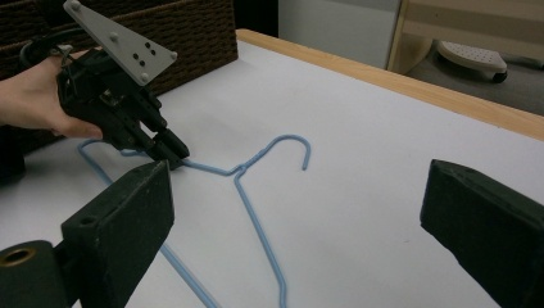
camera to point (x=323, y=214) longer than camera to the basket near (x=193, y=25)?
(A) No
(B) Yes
A
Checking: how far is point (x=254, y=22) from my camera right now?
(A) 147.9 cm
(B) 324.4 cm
A
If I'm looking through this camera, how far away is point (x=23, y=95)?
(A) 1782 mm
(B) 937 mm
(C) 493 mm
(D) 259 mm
D
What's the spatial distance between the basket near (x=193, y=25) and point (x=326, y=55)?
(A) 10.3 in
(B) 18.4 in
A
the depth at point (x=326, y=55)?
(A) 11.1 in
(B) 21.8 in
B
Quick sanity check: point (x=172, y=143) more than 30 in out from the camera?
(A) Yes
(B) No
B
